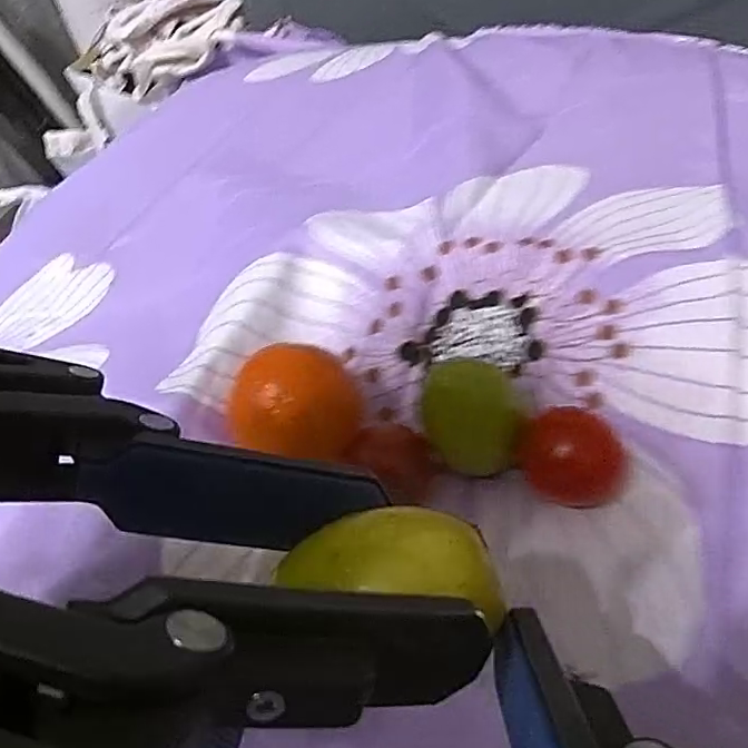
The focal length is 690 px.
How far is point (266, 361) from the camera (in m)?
0.218
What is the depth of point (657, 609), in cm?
17.3
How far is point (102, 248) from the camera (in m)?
0.385
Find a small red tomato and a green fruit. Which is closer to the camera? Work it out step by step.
Small red tomato: at (572, 458), depth ≈ 18.6 cm
Green fruit: at (392, 549), depth ≈ 10.7 cm
Compare the depths: 10.7 < 18.6
Answer: green fruit
